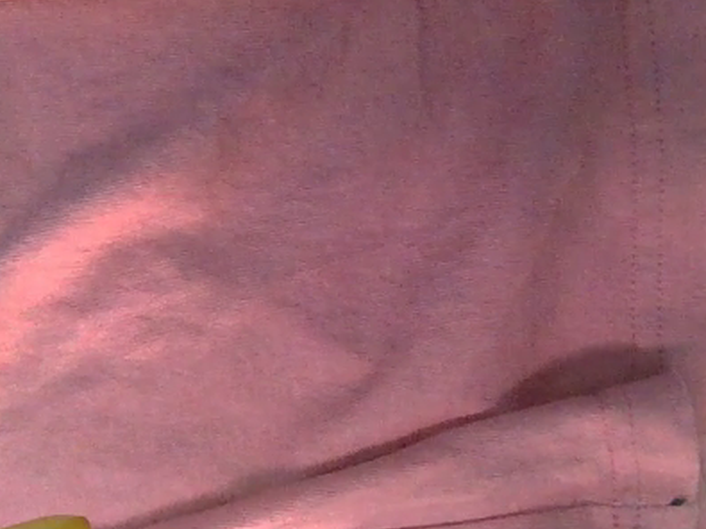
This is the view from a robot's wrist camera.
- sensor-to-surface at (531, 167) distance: 6.6 inches
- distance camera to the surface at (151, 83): 7.2 inches
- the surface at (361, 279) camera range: 7.1 inches
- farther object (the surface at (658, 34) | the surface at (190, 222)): the surface at (190, 222)
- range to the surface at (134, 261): 7.5 inches
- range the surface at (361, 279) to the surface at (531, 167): 2.0 inches
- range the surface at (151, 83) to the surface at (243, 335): 2.7 inches
